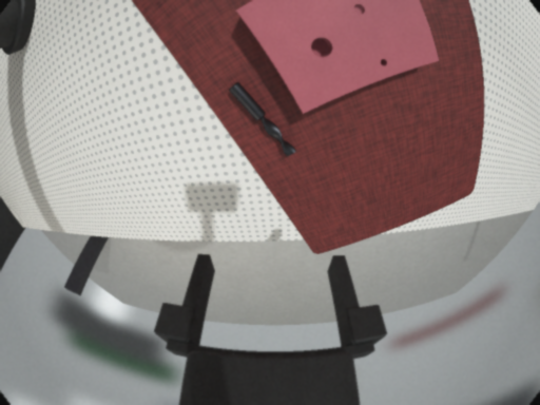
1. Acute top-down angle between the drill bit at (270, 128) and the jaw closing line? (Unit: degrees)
52°
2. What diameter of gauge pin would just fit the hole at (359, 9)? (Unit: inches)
0.3in
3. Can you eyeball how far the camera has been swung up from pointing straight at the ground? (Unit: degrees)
43°
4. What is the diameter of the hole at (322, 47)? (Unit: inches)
0.6in
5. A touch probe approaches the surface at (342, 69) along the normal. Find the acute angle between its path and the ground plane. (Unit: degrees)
90°
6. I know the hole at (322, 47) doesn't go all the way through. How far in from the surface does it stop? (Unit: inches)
0.5in
